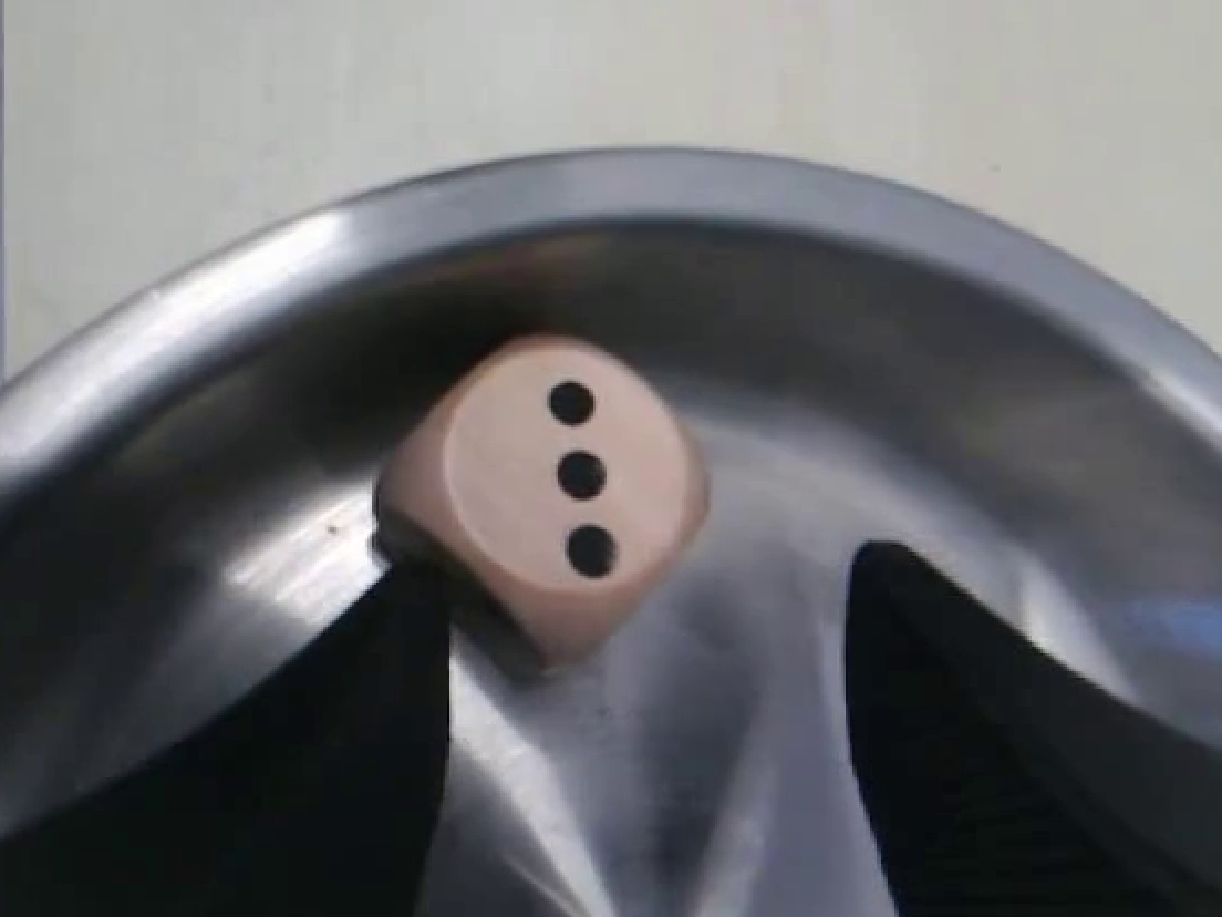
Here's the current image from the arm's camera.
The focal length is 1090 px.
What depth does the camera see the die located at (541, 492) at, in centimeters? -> approximately 11.6 cm
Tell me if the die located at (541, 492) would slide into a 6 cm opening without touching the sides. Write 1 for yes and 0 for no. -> 1
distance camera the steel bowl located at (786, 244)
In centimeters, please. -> approximately 11.9 cm
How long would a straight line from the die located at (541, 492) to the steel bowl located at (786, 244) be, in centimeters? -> approximately 3.8 cm
